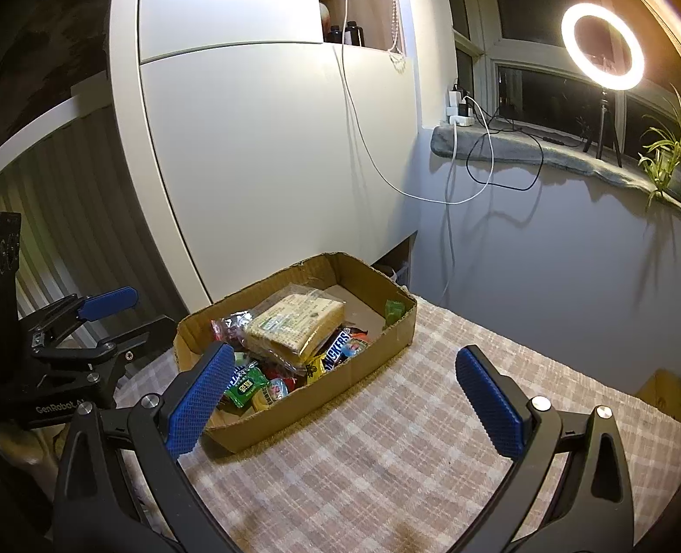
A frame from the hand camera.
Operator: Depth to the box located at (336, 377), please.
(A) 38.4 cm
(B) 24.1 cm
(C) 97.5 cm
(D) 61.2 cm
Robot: B
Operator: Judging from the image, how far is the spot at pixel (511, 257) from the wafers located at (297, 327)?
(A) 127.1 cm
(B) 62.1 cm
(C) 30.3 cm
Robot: B
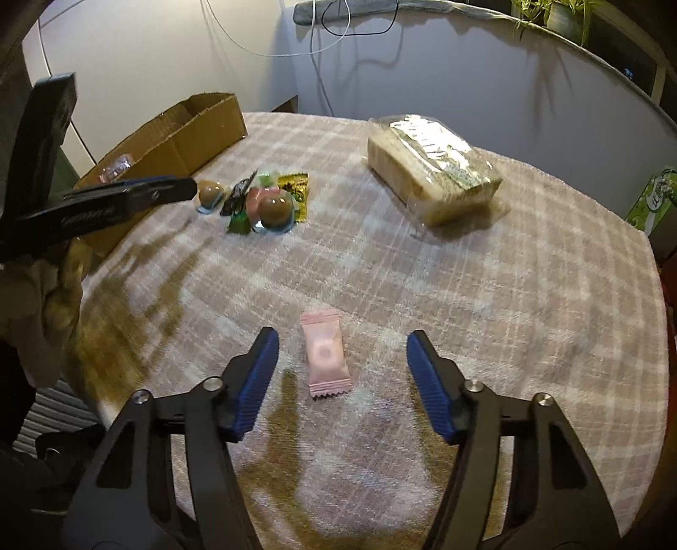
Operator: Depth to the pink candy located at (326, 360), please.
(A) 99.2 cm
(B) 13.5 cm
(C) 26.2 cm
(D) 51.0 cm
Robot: B
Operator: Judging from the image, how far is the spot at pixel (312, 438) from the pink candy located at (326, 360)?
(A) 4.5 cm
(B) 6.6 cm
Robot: A
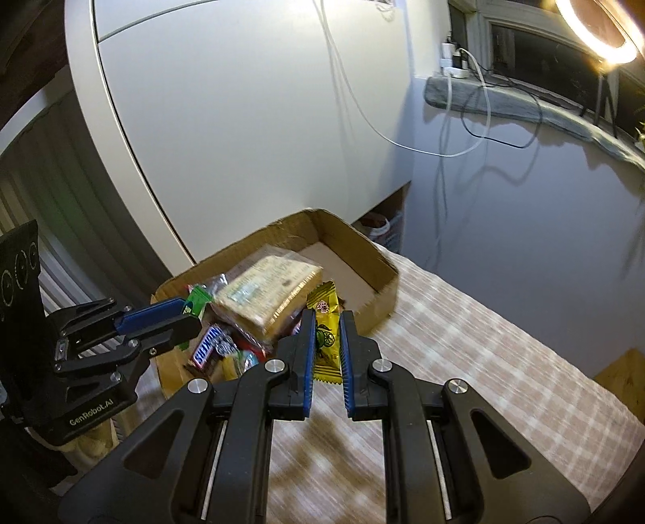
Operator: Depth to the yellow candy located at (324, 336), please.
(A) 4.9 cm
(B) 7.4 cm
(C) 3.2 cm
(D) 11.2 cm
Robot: D
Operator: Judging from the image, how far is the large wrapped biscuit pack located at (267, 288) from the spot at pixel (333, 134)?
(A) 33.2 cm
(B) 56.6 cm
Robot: A
